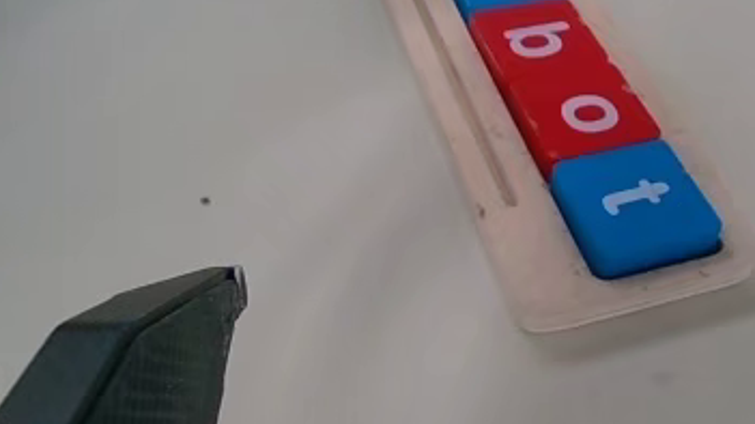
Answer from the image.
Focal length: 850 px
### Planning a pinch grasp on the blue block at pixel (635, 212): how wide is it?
~33 mm

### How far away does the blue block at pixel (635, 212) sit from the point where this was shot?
~196 mm

